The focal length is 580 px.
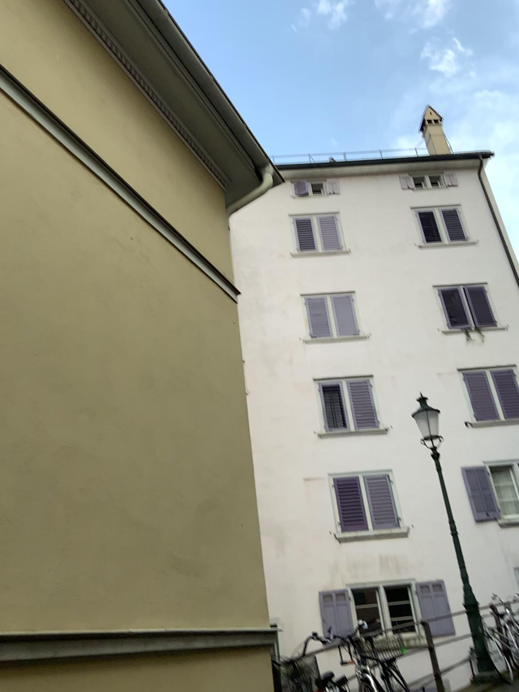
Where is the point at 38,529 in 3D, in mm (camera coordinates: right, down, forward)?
(-999, 833, 2594)

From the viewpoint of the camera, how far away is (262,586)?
4.41 m

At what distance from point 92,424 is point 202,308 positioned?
1948 mm

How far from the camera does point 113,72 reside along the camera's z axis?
4.65m

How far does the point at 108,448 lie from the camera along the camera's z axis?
3.20m

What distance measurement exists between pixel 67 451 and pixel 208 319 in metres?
2.21

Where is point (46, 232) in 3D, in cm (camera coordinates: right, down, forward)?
(-122, -63, 328)

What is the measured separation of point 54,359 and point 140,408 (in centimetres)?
73

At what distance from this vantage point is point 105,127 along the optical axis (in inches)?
167

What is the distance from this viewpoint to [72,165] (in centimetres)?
372

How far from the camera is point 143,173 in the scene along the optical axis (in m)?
4.59

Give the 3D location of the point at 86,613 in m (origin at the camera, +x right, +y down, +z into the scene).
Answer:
(-0.82, 1.26, 2.71)

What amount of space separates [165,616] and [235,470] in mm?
1456

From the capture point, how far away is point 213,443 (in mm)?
4336

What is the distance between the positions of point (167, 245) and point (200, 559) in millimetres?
2359

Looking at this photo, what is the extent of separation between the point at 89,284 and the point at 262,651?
9.17 ft

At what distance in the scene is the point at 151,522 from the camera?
335 cm

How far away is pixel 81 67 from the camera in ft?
13.8
